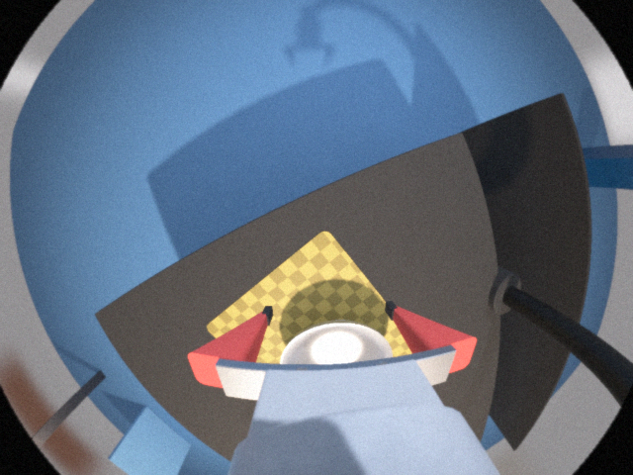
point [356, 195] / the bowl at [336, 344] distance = 241 mm
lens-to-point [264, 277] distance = 316 mm
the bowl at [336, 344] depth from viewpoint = 330 mm
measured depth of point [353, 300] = 321 mm
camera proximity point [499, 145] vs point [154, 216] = point [499, 145]
